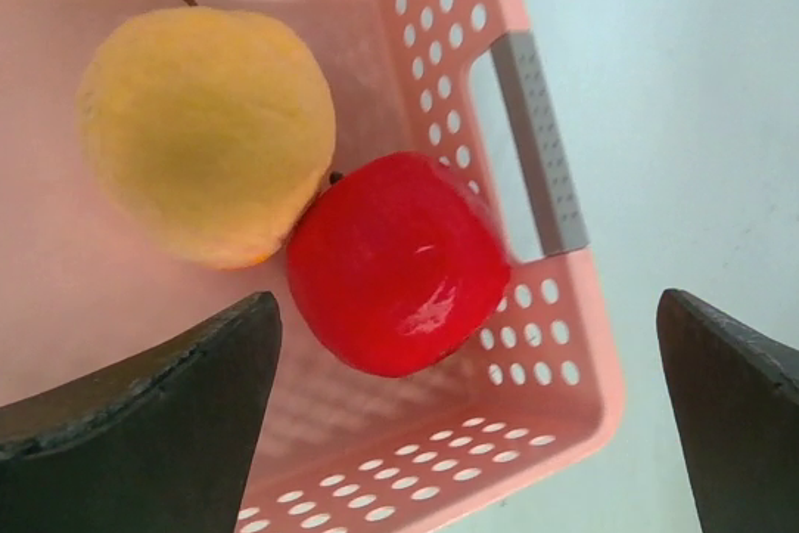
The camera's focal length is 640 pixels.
If a scanner read the photo column by column starting from the left, which would it reach first: the orange-yellow fruit @ column 207, row 112 or the red fruit @ column 398, row 260?
A: the orange-yellow fruit B: the red fruit
Answer: A
In a copy of this image mirrored top-to-bottom, is the orange-yellow fruit @ column 207, row 112 to the right or left of the red fruit @ column 398, row 260?
A: right B: left
Answer: B
